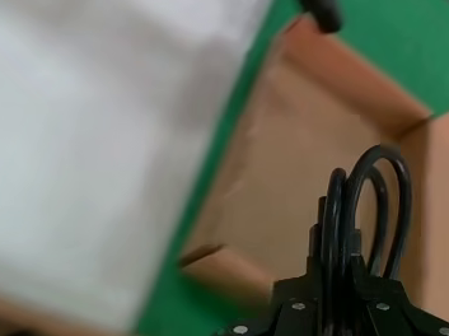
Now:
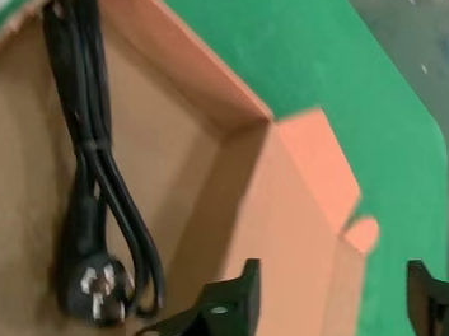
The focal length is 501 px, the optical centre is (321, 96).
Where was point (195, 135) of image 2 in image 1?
[375, 139]
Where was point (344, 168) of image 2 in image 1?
out of view
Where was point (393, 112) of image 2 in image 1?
out of view
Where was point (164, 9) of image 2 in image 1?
[345, 48]
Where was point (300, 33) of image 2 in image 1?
[430, 49]
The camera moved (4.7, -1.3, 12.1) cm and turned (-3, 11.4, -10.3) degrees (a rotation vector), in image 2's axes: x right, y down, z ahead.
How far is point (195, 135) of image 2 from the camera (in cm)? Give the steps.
In image 1: (375, 139)
Lens distortion: small
Without the rotation = (375, 139) rotated by (3, -11.4, 10.3) degrees = (269, 113)
Shift in x = 269 - 195 = 74 px
Pixels from centre = 269 - 321 = -52 px
Depth = (focal length × move right - pixels from centre × move ahead) / shift = (501 × 4.7 - (-52) × 12.1) / 74 = (2354.7 - (-629.2)) / 74 = 2983.9 / 74 = 40.3 cm
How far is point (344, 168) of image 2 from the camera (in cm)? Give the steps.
In image 1: out of view, so can't triangulate
Depth ≈ 46.9 cm
